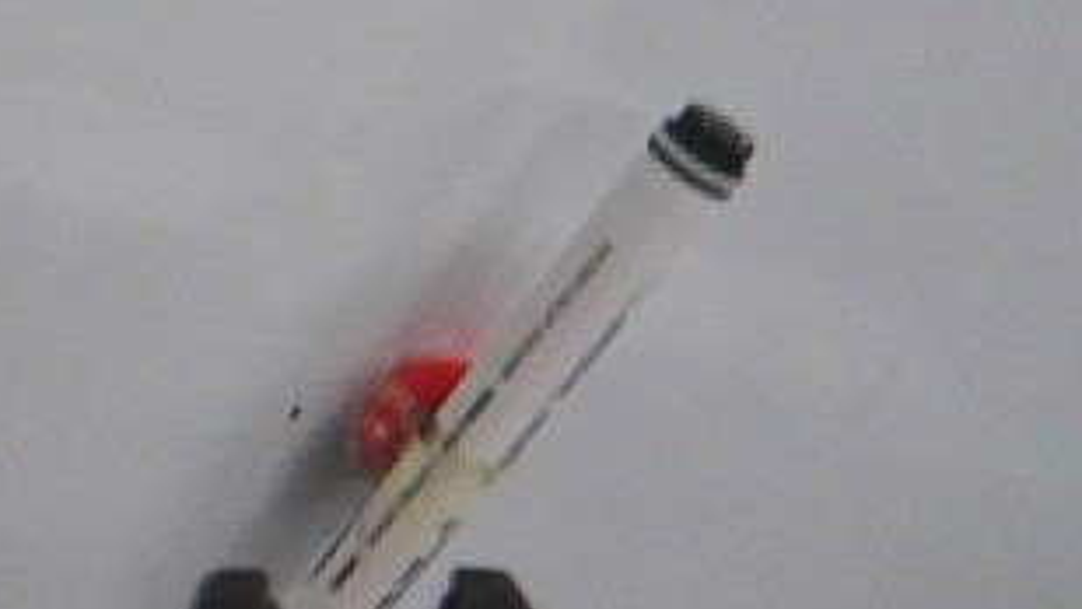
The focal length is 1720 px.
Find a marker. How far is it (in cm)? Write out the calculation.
Position in the image: (688, 169)
Edges: (474, 361), (545, 418)
Apparent size = √((545 − 474)² + (418 − 361)²) = 91 px
Real size ≈ 1.4 cm
Depth = focal length × real size ÷ apparent size = 1720 × 1.4 ÷ 91 = 26.5 cm
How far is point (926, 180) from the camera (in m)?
0.299
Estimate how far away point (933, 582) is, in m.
0.359
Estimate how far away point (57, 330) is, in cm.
28.1
